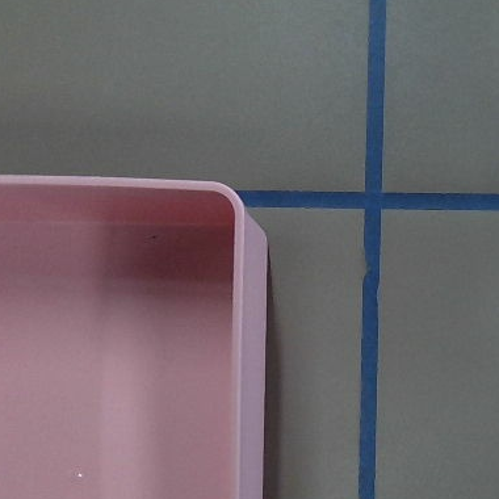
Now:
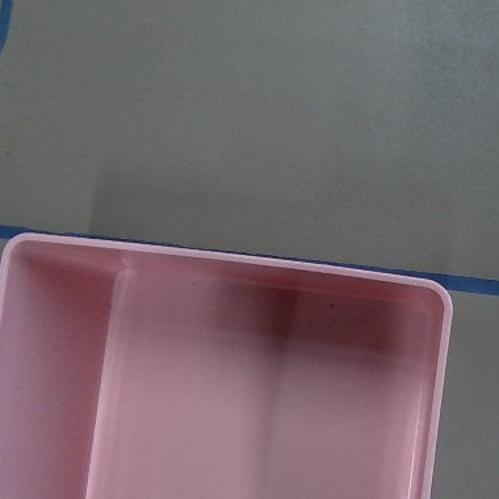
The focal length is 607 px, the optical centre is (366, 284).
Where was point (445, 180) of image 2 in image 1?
[265, 86]
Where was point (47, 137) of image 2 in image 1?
out of view
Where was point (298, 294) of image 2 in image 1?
[115, 228]
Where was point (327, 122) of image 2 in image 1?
[127, 31]
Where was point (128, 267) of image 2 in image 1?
out of view
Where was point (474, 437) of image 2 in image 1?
[323, 362]
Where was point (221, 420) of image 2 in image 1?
[43, 377]
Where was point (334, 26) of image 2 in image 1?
out of view
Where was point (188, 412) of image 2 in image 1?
[5, 372]
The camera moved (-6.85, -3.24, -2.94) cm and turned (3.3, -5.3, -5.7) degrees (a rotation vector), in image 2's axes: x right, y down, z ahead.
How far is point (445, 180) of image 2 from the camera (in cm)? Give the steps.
Same point in image 1: (265, 86)
Lens distortion: small
With the camera's turn undone = (265, 86) rotated by (-3.3, 5.3, 5.7) degrees = (341, 120)
Shift in x = 341 - 445 = -104 px
Pixels from centre = 341 - 366 = -25 px
Depth = (focal length · move right - pixels from centre · move ahead) / shift = (607 · (-6.85) - (-25) · (-2.94)) / (-104) = (-4157.95 - 73.5) / (-104) = -4231.45 / (-104) = 40.7 cm
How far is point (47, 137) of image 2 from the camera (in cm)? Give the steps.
Same point in image 1: out of view, so can't triangulate
Estimated depth ≈ 44.1 cm
